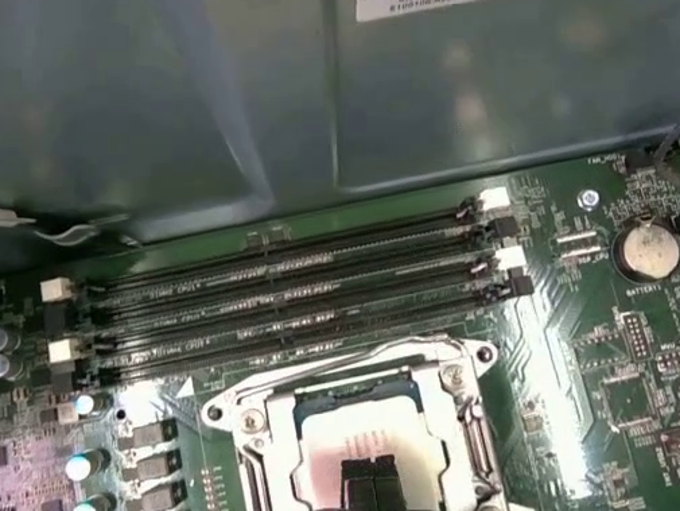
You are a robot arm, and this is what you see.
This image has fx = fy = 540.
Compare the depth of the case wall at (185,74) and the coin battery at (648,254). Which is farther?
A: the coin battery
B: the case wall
A
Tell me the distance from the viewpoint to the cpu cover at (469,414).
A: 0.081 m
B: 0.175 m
B
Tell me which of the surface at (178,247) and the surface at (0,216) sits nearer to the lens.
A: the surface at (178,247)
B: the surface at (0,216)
B
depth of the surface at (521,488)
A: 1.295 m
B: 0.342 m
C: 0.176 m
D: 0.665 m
C
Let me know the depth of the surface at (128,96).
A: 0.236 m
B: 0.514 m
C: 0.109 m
C
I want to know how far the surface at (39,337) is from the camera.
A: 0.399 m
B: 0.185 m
B
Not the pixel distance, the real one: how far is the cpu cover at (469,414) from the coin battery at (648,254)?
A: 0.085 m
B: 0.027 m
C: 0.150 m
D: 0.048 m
A
